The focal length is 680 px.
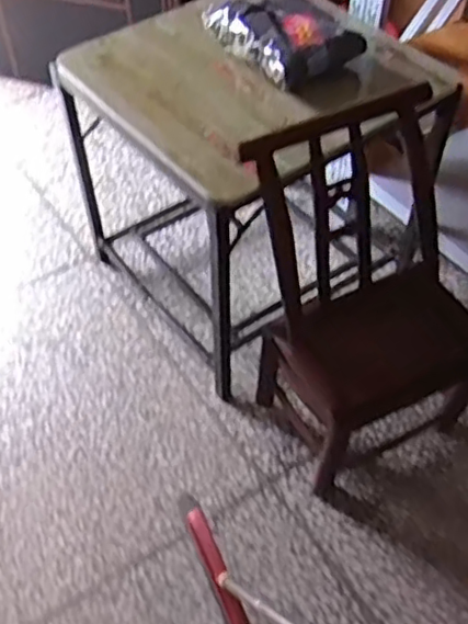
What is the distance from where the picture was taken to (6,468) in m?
1.540

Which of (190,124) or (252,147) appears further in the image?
(190,124)

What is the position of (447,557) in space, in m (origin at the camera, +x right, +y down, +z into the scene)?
(0.440, 0.507, 1.399)

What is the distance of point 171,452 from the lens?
1571 millimetres

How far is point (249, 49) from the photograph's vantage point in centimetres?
144.1

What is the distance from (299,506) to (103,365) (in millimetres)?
614

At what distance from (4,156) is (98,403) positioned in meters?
1.075

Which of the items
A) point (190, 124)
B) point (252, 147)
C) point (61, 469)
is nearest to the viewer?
point (252, 147)

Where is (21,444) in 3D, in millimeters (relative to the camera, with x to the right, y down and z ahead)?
(-506, 315, 1581)

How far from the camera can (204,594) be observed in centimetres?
135.1

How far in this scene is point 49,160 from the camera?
222.8 centimetres

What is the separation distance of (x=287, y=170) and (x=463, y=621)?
3.072 ft

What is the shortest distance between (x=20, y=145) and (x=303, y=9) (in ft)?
3.836

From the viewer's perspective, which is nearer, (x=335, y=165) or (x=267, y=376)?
(x=335, y=165)

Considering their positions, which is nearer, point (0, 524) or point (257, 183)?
point (257, 183)

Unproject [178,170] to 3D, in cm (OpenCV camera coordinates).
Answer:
(-10.4, -25.9, 127.8)

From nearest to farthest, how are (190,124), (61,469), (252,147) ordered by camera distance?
(252,147) → (190,124) → (61,469)

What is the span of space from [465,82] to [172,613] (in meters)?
1.224

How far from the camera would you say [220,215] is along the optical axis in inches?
50.36

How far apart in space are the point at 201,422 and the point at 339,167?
0.669 m

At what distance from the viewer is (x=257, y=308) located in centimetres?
186.0

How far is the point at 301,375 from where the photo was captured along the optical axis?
1.317 meters

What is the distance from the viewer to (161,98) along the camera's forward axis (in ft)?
4.560
